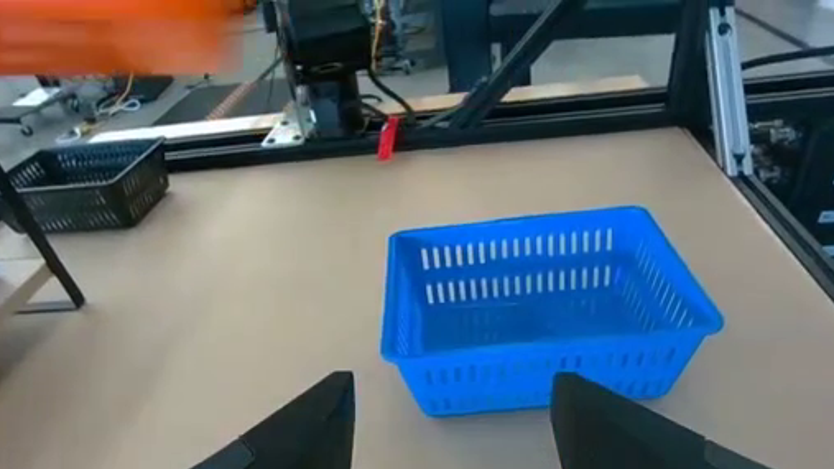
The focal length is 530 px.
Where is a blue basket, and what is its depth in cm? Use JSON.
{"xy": [530, 297], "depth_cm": 38.1}
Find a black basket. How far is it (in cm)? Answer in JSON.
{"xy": [92, 186], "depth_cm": 51.6}
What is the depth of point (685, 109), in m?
0.56
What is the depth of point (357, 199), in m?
0.54
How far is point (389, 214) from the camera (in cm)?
51.0
